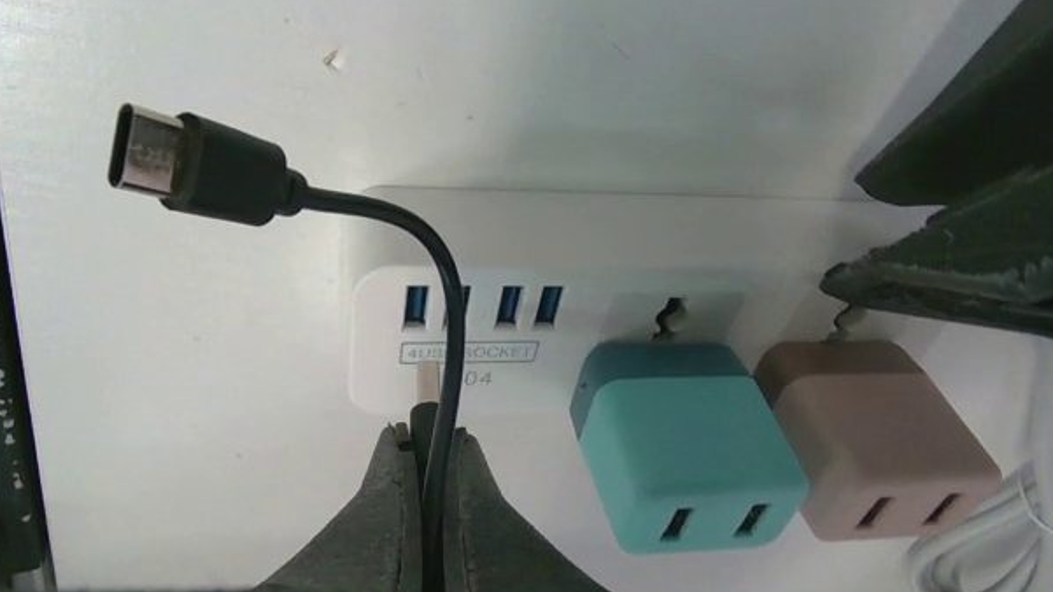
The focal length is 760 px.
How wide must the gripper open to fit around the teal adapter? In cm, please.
Probably around 4.4 centimeters.
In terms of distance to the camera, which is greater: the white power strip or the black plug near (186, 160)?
I'd go with the white power strip.
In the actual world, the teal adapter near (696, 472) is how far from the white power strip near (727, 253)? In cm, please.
About 5.5 centimeters apart.
